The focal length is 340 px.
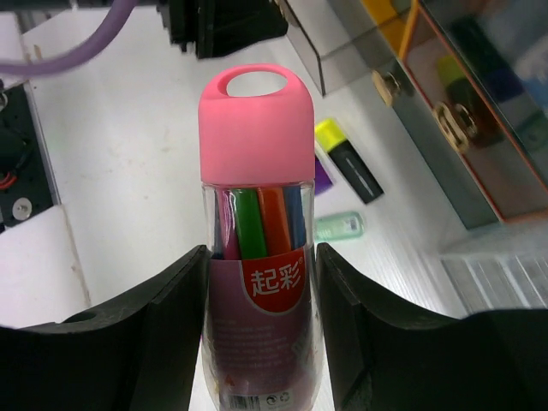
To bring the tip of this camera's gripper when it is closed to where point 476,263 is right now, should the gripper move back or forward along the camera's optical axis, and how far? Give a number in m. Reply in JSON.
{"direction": "forward", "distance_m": 0.096}

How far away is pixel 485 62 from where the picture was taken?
7.79 inches

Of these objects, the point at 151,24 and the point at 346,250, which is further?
the point at 151,24

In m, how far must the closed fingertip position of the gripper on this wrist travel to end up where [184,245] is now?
0.270

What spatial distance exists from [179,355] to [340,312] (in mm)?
46

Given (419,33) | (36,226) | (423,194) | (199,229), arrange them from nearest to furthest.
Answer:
(419,33), (423,194), (199,229), (36,226)

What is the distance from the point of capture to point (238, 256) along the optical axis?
0.393ft

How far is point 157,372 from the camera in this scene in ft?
0.252

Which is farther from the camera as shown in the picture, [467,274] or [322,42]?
[322,42]

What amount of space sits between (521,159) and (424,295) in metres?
0.177

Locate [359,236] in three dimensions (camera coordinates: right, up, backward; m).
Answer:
(0.087, -0.030, -0.353)

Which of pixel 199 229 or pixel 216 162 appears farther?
pixel 199 229

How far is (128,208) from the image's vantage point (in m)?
0.421

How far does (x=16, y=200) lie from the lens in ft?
1.486

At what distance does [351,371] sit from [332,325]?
0.023 m

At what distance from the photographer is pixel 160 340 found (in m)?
0.079

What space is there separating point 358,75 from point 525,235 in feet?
0.804

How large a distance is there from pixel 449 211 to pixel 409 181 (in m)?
0.050

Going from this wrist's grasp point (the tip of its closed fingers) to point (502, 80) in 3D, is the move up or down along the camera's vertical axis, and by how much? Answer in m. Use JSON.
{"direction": "up", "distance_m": 0.093}

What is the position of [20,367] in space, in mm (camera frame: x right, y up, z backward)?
(-32, -20, -41)

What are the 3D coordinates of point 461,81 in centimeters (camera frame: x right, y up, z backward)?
(12.8, 8.7, -23.1)

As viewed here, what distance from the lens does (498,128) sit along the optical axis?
215 millimetres

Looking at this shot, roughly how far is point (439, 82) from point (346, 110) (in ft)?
0.443

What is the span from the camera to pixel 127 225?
418 mm

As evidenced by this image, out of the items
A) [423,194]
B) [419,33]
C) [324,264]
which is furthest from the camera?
[423,194]

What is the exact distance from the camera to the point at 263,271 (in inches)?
4.64

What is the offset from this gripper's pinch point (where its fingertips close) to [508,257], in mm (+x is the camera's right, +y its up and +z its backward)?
(146, -11, -53)
